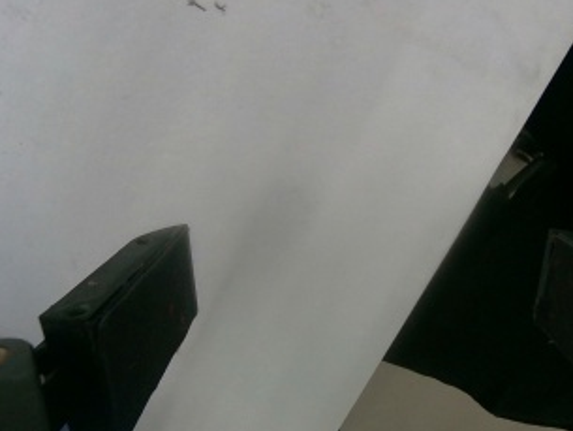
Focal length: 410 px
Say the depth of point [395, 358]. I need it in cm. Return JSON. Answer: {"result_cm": 42.3}
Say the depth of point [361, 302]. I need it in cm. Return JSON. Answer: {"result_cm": 26.2}
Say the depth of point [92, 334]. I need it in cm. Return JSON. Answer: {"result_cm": 6.5}
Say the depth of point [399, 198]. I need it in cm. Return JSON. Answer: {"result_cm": 24.7}
